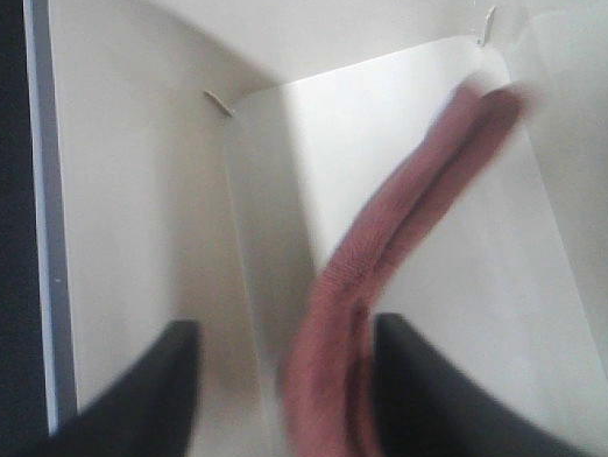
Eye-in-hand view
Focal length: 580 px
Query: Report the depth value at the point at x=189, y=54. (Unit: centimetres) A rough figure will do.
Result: 40 centimetres
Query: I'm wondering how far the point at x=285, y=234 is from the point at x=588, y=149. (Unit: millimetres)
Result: 208 millimetres
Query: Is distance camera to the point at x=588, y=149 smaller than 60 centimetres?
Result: Yep
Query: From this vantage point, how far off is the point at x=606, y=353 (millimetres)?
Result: 375 millimetres
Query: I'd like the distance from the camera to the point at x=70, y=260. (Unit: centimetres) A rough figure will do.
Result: 25 centimetres
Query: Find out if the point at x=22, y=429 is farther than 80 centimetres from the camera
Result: Nope
